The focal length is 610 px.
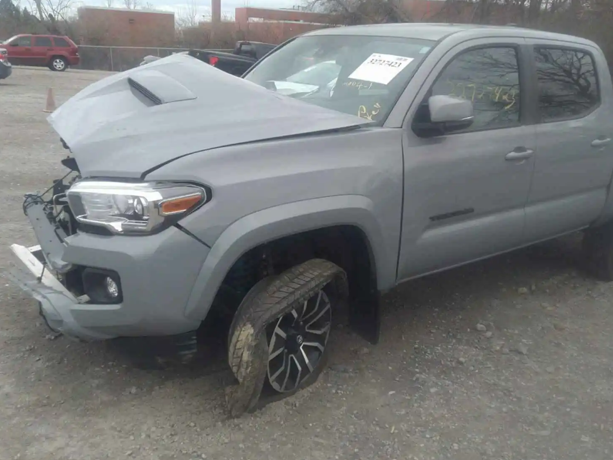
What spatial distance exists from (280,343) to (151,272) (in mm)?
797

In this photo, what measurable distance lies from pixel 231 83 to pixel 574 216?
102 inches

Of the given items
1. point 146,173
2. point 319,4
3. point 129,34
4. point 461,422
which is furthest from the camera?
point 129,34

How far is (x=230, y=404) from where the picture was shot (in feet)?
9.65

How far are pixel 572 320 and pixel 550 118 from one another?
4.65 ft

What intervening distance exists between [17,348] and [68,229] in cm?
79

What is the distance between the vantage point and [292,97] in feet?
12.2

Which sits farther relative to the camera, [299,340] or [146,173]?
[299,340]

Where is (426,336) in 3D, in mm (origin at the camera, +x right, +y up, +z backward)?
(769, -681, -3909)

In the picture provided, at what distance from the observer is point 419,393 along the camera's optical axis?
3.29m

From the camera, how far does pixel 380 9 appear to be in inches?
1182

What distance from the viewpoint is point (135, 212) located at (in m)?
2.55

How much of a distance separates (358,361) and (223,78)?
1779 millimetres

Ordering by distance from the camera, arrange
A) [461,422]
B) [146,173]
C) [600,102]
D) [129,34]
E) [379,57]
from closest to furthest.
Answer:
[146,173] → [461,422] → [379,57] → [600,102] → [129,34]

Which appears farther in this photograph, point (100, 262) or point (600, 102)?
point (600, 102)

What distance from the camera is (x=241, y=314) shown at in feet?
9.35

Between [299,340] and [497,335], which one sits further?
[497,335]

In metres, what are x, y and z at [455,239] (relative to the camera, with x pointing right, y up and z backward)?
(0.86, -0.05, -3.54)

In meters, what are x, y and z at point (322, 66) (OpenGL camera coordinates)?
(0.10, 1.02, -3.86)

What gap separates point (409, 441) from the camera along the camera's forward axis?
290 centimetres

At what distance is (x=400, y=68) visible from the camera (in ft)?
11.3

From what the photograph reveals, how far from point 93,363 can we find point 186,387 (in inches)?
22.2

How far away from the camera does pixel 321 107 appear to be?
3.35 m
